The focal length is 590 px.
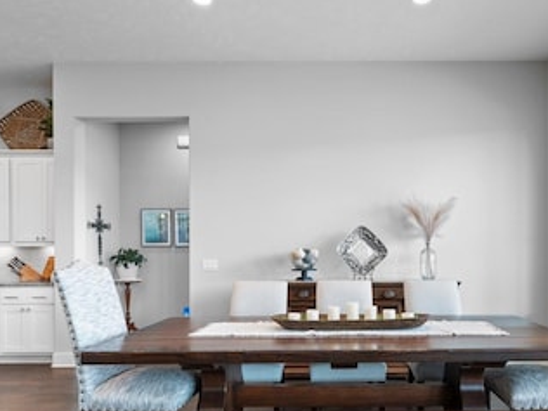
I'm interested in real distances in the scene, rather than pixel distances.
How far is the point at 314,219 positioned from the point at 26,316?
120 inches

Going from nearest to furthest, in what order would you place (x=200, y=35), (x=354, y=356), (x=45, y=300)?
1. (x=354, y=356)
2. (x=200, y=35)
3. (x=45, y=300)

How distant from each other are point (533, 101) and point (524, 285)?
1.78 metres

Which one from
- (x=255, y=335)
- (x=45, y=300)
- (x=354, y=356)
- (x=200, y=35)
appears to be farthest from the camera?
(x=45, y=300)

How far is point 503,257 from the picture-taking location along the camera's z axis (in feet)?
17.7

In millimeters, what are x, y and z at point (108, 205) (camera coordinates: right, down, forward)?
(-1825, 17, 6838)

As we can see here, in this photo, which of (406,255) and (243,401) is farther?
(406,255)

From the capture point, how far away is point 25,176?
21.1ft

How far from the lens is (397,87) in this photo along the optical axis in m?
5.63

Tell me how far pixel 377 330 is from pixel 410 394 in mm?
362

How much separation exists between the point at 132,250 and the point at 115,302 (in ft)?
12.1

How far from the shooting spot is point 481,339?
2.58 m

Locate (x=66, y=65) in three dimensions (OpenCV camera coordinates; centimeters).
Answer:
(-195, -133, 600)

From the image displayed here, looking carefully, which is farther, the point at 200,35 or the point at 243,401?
the point at 200,35

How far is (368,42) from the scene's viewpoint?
515 cm

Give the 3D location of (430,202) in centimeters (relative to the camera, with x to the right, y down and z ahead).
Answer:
(152, -3, 552)

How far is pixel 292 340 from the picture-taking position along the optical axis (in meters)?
2.62

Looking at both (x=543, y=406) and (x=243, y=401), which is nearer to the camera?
(x=543, y=406)

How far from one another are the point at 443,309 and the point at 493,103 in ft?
8.61

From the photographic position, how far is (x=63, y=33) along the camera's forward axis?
17.2 ft

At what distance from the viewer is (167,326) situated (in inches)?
131

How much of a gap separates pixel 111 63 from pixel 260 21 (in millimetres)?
1844

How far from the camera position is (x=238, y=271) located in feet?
18.6
